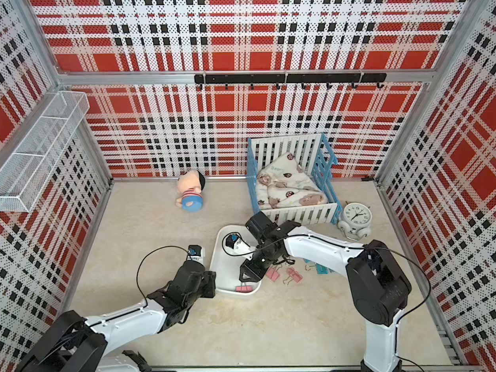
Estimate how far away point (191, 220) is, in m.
1.091
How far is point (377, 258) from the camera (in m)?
0.550
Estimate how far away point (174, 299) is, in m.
0.682
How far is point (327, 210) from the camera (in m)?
1.033
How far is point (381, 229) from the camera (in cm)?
107.1
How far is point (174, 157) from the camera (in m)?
1.224
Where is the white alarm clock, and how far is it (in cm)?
(356, 220), 104.7 cm
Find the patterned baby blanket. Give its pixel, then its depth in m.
(282, 183), 1.192 m
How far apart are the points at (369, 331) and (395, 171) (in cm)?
81.0
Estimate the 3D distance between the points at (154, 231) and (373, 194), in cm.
89.2
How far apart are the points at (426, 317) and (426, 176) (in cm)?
46.1
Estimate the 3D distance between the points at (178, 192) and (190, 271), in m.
0.536
